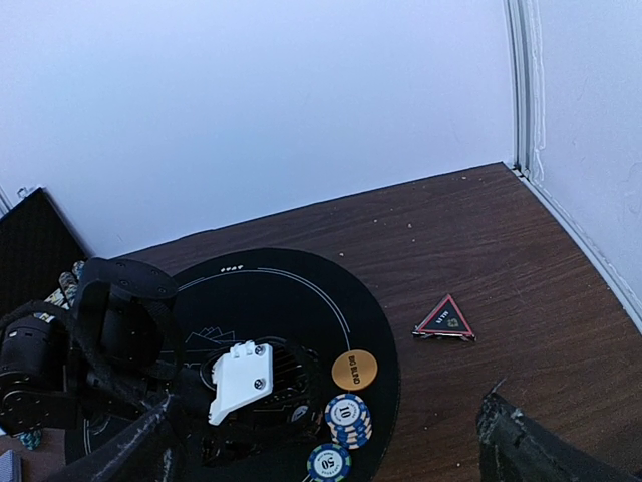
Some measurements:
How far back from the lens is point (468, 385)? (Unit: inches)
Roughly 11.4 inches.
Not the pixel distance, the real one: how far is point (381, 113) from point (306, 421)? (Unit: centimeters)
Around 47.2 centimeters, point to point.
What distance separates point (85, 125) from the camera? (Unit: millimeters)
It's roughly 525 millimeters from the lens.
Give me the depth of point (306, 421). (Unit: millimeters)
That's 267 millimeters.
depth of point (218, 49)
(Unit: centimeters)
Approximately 47.1 centimeters.
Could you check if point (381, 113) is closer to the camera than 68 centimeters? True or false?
true
